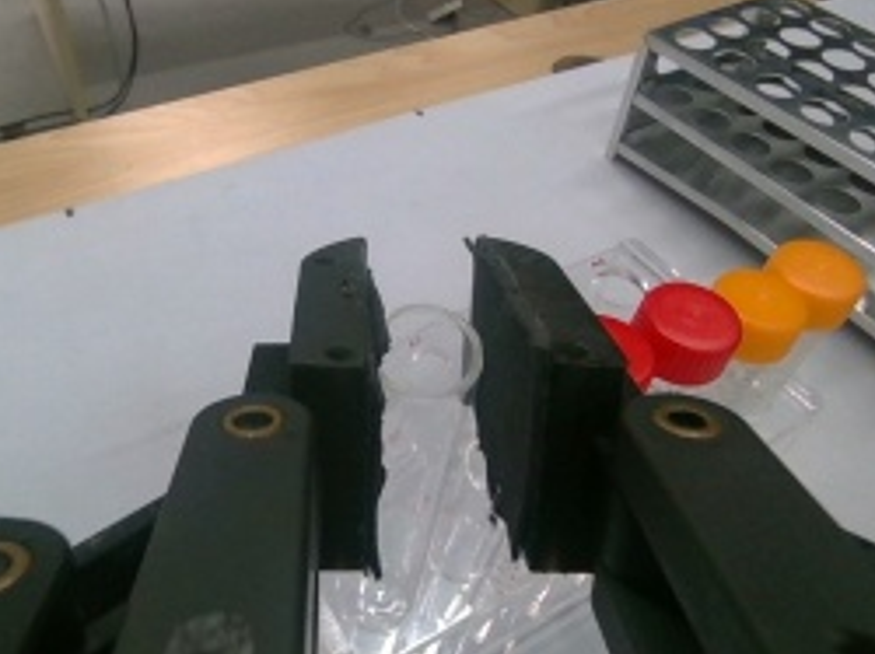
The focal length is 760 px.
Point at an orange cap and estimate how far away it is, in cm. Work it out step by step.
Position in the image: (768, 302)
Edges: (753, 272), (779, 359)
Apparent size = sqrt((779 - 753)^2 + (359 - 272)^2) = 91 px
Real size ≈ 2.0 cm
Distance = focal length * real size / apparent size = 760 * 2.0 / 91 = 16.7 cm
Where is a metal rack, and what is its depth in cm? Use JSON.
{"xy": [813, 131], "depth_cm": 30.6}
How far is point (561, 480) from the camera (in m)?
0.08
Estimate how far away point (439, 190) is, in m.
0.39
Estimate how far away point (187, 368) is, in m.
0.30
